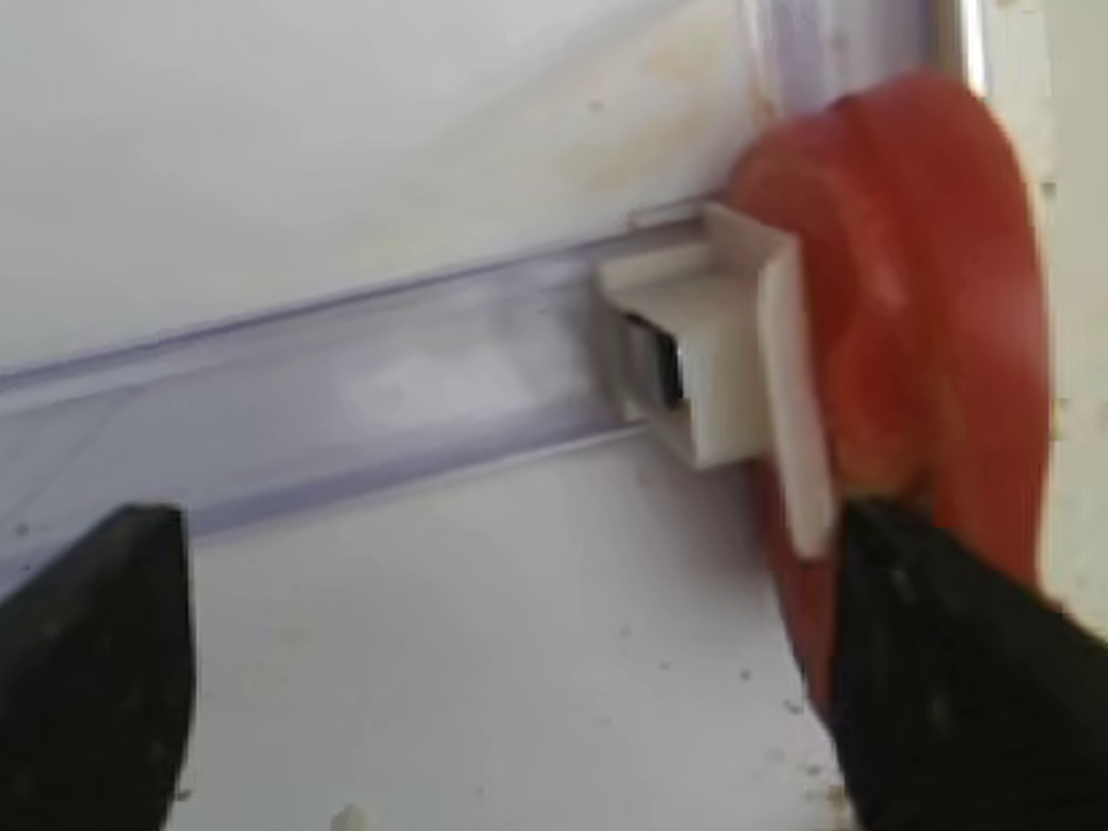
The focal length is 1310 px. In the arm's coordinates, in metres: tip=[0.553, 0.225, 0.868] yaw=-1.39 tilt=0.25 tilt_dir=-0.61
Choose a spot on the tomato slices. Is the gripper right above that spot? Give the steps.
Tomato slices: pixel (934, 332)
Where the gripper would land: (403, 352)
Offset right in the picture ~ 0.057 m
Offset up in the picture ~ 0.015 m
Picture right, in the arm's axes = (cos(yaw), sin(yaw)) = (cos(-1.39), sin(-1.39)) = (0.180, -0.984)
Picture up, in the arm's axes = (-sin(yaw), cos(yaw)) = (0.984, 0.180)
Move = offset right * picture right + offset up * picture up = 0.057 * (0.180, -0.984) + 0.015 * (0.984, 0.180) = (0.025, -0.053) m
Target = tip + move = (0.553, 0.225) + (0.025, -0.053) = (0.578, 0.172) m
Length of the move = sqrt(0.025**2 + (-0.053)**2) = 0.059 m
Lined up (within 0.02 m)? 0.059 >= 0.02, so no
